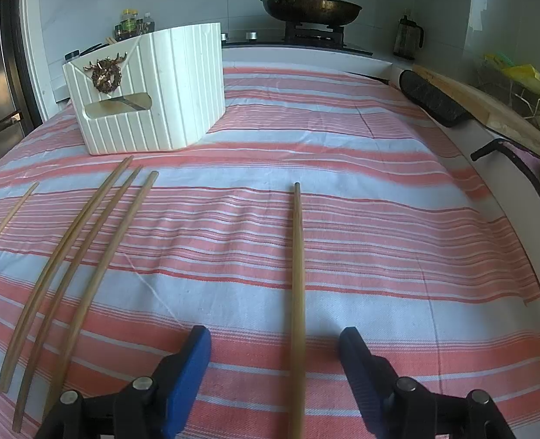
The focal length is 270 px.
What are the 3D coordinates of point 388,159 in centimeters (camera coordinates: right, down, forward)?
(11.1, -6.0, 23.3)

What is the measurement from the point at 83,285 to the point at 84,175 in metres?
0.155

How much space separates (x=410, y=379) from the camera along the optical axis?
0.215ft

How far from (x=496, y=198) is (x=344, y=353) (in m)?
0.218

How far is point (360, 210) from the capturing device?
0.599 feet

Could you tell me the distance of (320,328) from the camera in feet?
0.391

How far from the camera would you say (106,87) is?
8.07 inches

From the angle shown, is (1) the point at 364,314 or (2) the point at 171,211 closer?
(1) the point at 364,314

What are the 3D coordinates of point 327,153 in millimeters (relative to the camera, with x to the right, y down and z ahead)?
(53, -62, 239)

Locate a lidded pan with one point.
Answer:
(311,6)

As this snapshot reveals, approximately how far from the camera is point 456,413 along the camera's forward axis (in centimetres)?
5.0

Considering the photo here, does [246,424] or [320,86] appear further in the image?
[320,86]

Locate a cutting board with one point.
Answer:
(495, 107)

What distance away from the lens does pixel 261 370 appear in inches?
4.09

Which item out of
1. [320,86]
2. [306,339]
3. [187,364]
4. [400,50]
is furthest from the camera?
[400,50]

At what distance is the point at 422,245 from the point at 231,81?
1.441 feet

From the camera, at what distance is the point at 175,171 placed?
222 mm

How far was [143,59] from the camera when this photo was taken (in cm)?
18.7

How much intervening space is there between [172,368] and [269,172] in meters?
0.169
